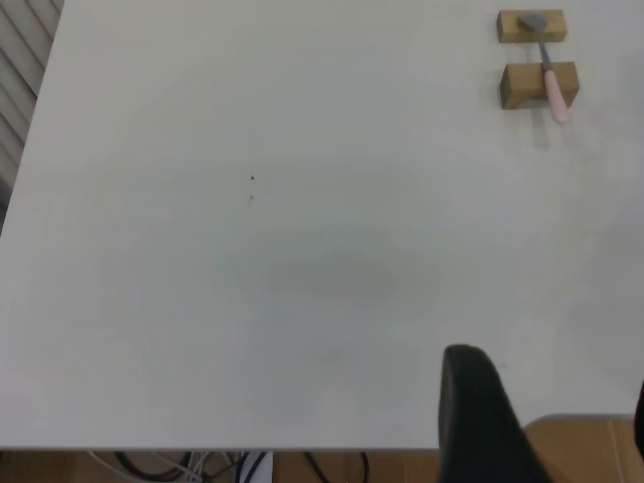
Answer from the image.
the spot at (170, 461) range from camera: 1131 millimeters
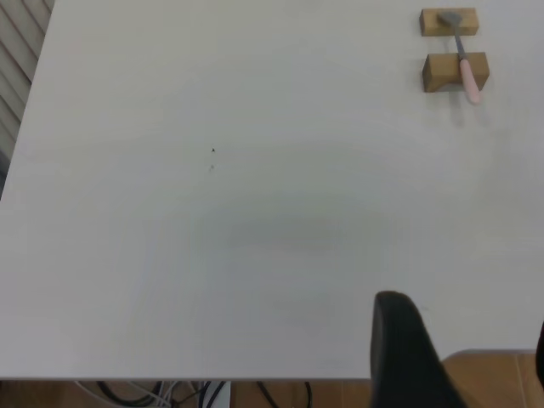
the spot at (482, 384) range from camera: 1154 millimeters
